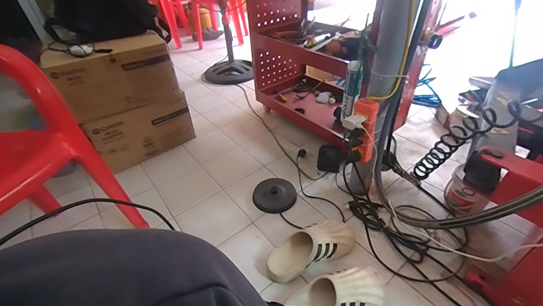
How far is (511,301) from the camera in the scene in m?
0.61

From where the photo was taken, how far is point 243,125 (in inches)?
51.94

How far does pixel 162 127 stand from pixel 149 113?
9.3 centimetres

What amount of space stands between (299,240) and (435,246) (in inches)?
15.20

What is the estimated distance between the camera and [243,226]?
2.785 ft

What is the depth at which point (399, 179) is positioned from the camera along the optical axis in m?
0.98

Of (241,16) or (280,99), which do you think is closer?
(280,99)

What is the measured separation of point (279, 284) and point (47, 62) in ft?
3.03

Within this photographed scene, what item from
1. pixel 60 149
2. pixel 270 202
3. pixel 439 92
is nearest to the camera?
pixel 60 149

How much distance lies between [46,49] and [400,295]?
1192 millimetres

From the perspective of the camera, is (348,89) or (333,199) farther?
(333,199)

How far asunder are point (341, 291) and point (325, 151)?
0.53 meters

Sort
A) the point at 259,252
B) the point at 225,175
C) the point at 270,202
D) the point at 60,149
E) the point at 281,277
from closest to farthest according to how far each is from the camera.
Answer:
the point at 60,149 → the point at 281,277 → the point at 259,252 → the point at 270,202 → the point at 225,175

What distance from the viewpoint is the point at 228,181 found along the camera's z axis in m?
1.01

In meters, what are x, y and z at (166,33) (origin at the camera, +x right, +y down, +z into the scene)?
(-0.441, -0.498, 1.093)

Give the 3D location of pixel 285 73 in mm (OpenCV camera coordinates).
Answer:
(75, -440, 1442)

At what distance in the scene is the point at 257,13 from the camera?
45.85 inches

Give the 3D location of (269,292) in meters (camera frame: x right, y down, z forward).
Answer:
(-0.006, 0.373, 0.698)

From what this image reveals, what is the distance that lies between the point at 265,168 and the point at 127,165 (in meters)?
0.56

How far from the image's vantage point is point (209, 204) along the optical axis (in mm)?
924

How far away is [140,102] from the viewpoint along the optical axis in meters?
0.97

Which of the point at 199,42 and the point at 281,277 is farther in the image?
the point at 199,42

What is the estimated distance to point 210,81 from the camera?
177.0 cm
